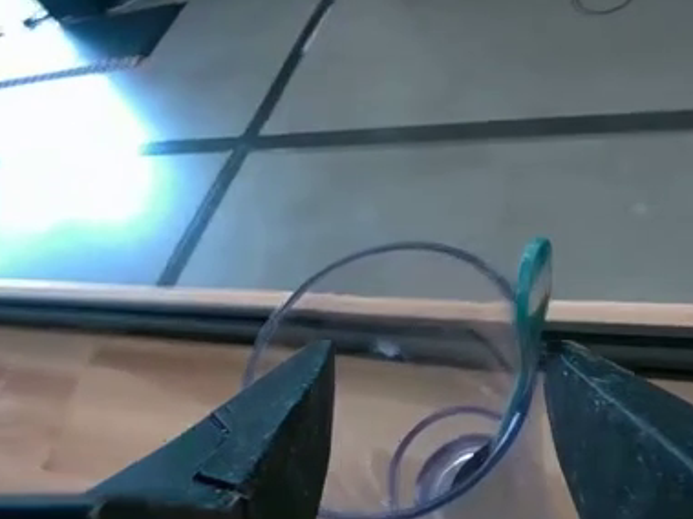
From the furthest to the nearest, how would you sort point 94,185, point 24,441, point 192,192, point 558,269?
point 94,185
point 192,192
point 558,269
point 24,441

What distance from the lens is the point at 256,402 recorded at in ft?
0.262

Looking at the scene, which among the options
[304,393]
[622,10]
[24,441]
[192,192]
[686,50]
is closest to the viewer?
[304,393]

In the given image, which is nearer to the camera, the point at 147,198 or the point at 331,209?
the point at 331,209

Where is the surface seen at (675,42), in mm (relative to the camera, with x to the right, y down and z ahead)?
(904, -596, 1577)

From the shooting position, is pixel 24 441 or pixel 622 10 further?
pixel 622 10

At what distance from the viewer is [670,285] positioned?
3.836 feet

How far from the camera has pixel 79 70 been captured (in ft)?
9.678

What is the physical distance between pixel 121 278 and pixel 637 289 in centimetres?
145.2

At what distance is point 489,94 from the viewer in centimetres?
174.6

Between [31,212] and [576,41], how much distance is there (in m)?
1.993

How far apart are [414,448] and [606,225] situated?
1.171 meters

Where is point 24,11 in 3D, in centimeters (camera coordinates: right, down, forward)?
(-180.8, -139.9, 357.3)

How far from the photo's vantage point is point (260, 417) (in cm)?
7.5

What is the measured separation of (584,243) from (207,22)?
210.5 cm

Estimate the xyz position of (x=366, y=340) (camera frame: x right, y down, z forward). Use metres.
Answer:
(0.012, 0.046, 0.338)

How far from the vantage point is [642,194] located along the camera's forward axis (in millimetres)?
1329

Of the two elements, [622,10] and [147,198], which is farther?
[147,198]

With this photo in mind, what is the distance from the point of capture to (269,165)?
1.942 metres

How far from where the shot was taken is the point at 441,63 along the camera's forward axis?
192.1cm

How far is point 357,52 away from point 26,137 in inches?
61.09

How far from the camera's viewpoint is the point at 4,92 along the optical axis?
3154 mm

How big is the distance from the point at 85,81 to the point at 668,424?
3.166m
